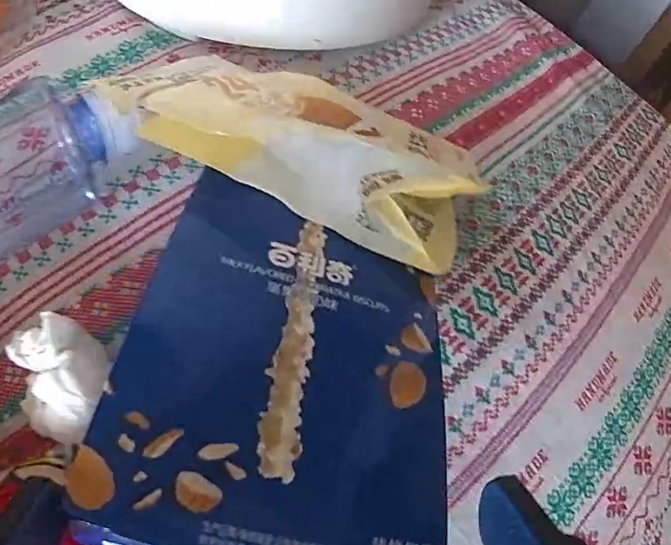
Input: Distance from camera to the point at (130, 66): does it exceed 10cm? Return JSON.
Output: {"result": true}
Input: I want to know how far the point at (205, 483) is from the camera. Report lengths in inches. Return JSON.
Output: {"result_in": 4.1}
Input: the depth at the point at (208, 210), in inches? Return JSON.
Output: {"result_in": 6.5}
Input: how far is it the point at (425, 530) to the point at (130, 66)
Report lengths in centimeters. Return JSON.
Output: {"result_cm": 25.6}
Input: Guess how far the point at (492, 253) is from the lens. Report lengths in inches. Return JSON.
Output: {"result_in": 9.6}
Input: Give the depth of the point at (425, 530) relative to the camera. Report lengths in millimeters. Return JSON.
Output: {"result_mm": 116}
